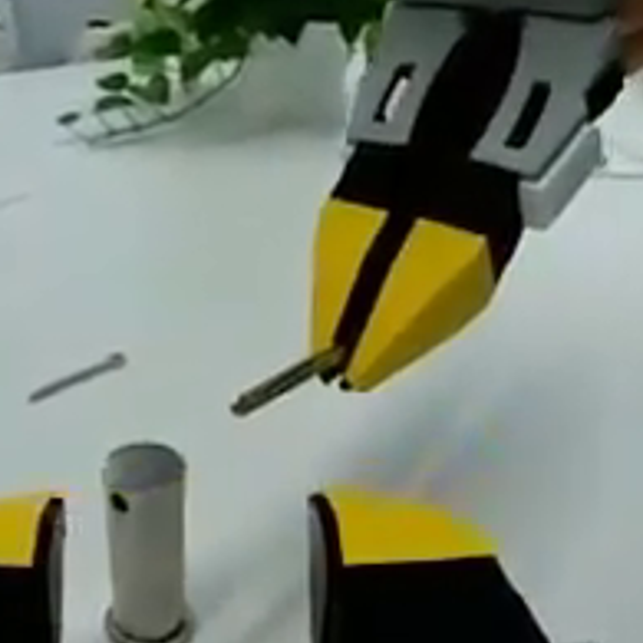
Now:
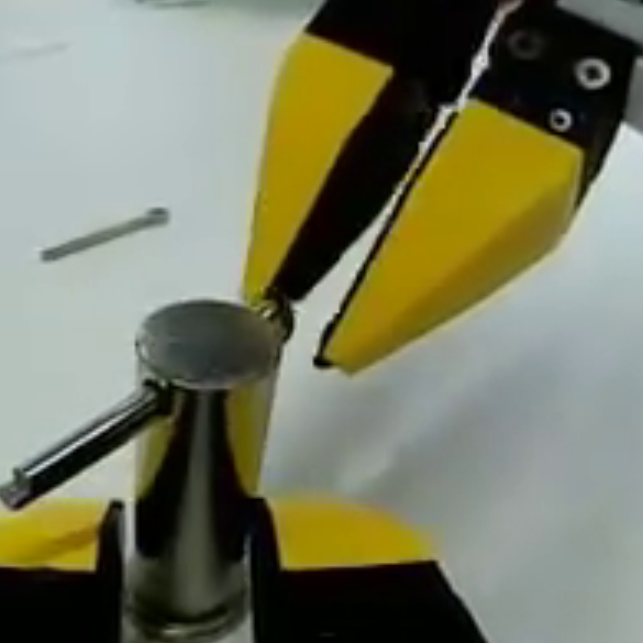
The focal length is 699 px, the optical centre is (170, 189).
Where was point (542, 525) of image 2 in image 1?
hidden
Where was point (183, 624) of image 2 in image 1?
out of view
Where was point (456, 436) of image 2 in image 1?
hidden
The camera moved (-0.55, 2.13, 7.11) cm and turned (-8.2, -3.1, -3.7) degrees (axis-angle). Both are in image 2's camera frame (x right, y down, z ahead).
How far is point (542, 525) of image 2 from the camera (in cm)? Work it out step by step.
Match in image 1: hidden, so can't triangulate
Depth: about 13.2 cm
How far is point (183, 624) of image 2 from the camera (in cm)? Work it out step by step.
Match in image 1: out of view, so can't triangulate
Depth: about 10.9 cm
